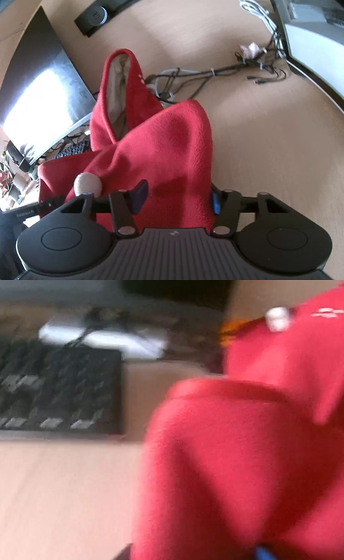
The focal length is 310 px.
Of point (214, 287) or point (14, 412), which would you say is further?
point (214, 287)

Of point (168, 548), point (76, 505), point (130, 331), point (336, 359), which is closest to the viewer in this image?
point (168, 548)

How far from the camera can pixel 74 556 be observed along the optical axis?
0.175 metres

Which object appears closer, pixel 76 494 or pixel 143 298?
pixel 76 494

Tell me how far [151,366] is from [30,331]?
0.178m

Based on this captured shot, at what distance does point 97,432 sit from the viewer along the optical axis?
0.821 ft

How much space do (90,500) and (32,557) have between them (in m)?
0.059

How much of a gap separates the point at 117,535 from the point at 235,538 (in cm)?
8.9

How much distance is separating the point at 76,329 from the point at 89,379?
0.490 feet

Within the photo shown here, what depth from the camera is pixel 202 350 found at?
0.434 m

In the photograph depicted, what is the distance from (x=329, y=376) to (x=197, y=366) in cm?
20.1

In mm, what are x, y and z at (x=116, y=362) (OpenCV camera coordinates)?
(-55, -58, 308)

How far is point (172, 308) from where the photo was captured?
0.315 metres

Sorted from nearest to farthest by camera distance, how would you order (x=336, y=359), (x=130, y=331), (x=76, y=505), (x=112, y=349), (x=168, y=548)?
(x=168, y=548) < (x=76, y=505) < (x=336, y=359) < (x=112, y=349) < (x=130, y=331)

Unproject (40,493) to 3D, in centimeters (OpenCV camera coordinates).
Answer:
(-9.4, 4.9, 20.6)

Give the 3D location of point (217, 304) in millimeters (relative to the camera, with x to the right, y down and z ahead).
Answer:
(45, -123, 313)

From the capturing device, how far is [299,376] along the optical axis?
252 millimetres

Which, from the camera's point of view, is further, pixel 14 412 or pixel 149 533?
pixel 14 412

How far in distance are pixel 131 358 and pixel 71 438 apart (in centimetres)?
18.0

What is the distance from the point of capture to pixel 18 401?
0.244 meters

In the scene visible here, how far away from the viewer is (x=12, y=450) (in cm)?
23.2

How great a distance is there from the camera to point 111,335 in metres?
0.395

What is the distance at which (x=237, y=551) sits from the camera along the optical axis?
0.138m
